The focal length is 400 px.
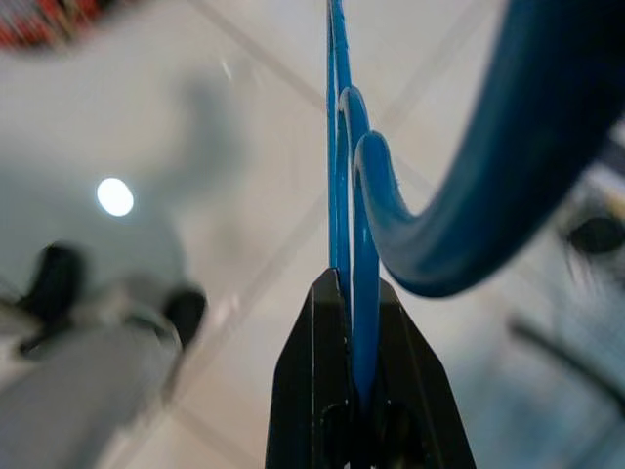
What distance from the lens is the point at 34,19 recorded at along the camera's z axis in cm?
59.9

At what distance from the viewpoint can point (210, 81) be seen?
66.3 cm

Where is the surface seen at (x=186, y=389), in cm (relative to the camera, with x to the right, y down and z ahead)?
(-20.0, 25.2, 62.4)

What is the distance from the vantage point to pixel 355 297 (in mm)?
70

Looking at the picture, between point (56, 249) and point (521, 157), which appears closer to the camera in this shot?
point (521, 157)

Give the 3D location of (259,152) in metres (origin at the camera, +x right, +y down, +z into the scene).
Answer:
(-0.089, -0.129, 0.663)

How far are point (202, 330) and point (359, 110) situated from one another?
1.966 feet

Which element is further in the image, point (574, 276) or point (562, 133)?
point (574, 276)

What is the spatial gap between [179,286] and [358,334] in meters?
0.601

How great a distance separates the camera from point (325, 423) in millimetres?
61

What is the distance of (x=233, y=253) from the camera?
2.115 feet

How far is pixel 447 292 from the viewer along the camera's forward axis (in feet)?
0.201

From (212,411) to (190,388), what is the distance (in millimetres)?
50

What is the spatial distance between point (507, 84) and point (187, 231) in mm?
631

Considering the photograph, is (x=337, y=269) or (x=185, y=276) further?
(x=185, y=276)

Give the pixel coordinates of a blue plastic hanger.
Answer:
(338, 186)

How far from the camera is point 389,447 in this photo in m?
0.064

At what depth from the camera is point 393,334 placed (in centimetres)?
7.4
